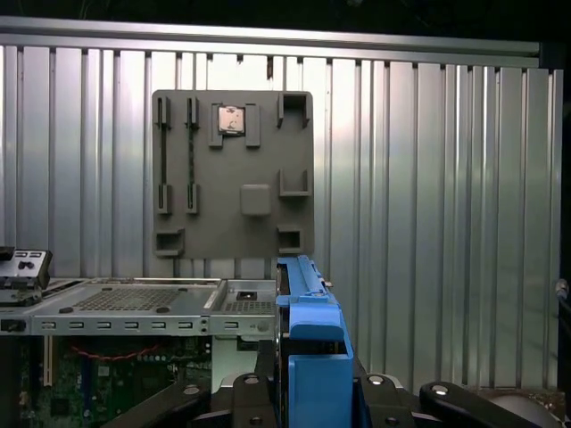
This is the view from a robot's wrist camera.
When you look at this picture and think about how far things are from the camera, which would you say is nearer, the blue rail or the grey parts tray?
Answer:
Weighing the blue rail against the grey parts tray for camera distance, the nearer is the blue rail.
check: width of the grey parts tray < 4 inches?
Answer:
no
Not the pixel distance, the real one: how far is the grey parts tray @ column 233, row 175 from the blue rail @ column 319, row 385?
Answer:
In the real scene, the grey parts tray and the blue rail are separated by 14 inches, point to point.
